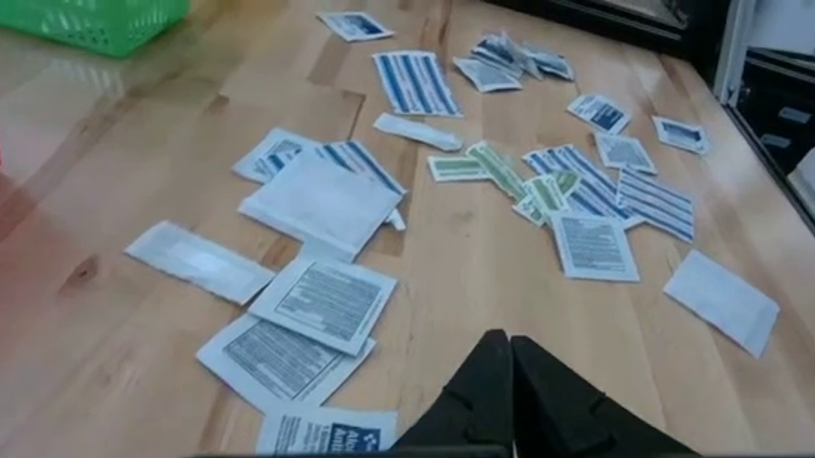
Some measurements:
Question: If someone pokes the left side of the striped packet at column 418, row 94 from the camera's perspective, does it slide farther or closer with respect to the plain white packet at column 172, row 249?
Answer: Farther

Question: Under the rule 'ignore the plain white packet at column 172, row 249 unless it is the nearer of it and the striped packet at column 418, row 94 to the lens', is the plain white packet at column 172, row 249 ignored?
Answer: No

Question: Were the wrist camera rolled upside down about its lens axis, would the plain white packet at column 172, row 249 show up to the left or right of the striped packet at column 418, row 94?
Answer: Right

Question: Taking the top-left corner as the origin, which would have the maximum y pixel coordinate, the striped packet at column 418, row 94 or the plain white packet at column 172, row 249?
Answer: The plain white packet

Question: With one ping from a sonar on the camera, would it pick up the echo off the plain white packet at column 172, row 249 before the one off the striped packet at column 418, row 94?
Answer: Yes

